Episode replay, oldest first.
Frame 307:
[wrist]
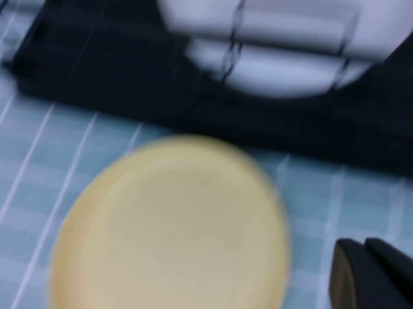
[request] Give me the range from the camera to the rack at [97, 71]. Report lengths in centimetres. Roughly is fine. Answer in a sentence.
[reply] The estimated depth of the rack at [97, 71] from the camera is 39 centimetres.
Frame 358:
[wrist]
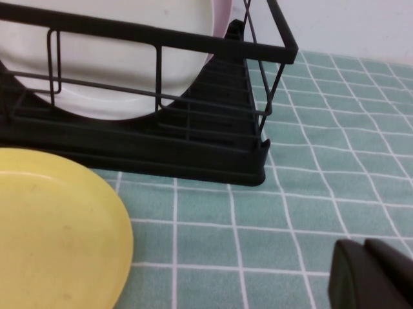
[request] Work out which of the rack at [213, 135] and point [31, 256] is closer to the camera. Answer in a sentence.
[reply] In this photo, of the rack at [213, 135] and point [31, 256], the one closer to the camera is point [31, 256].
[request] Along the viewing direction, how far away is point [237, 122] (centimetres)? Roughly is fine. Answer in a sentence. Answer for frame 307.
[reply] From where the picture was taken, point [237, 122] is about 35 centimetres away.
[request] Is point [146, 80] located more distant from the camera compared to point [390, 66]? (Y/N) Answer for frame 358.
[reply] N.
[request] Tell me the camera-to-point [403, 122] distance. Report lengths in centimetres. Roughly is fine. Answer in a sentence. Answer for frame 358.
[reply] In camera coordinates, point [403, 122] has a depth of 46 centimetres.
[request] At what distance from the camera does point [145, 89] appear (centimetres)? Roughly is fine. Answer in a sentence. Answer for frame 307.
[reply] In camera coordinates, point [145, 89] has a depth of 37 centimetres.
